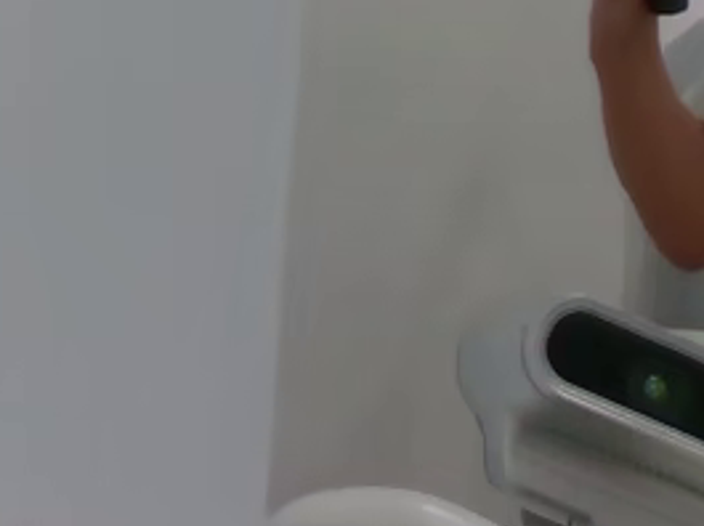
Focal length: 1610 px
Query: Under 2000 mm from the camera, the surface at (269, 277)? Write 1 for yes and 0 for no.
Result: 1
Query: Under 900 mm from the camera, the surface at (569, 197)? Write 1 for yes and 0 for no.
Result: 0
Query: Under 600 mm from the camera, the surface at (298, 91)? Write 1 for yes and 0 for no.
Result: 0
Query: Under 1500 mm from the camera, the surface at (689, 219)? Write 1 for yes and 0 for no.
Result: 1
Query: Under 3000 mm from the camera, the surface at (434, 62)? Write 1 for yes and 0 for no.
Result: 1
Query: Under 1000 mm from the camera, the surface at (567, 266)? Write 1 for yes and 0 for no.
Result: 0
